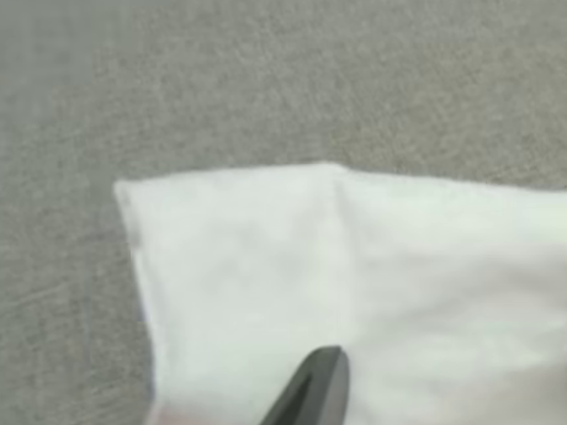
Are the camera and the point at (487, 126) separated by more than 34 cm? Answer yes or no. no
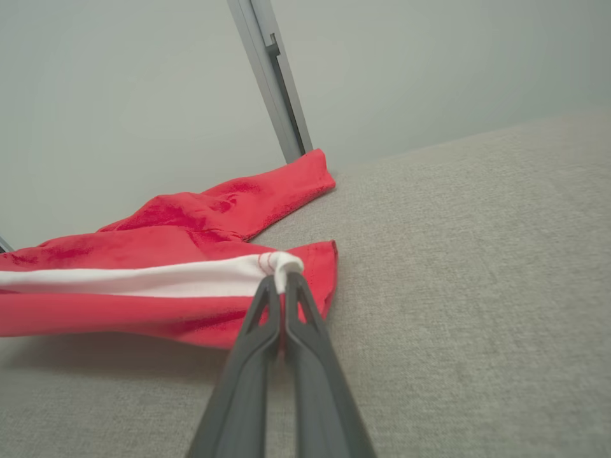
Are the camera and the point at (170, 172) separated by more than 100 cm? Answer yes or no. no
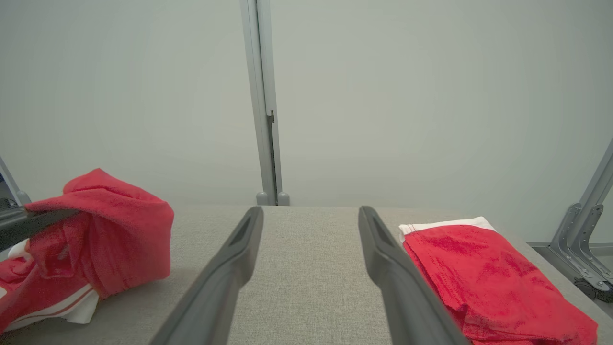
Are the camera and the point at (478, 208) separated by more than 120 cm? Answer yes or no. no
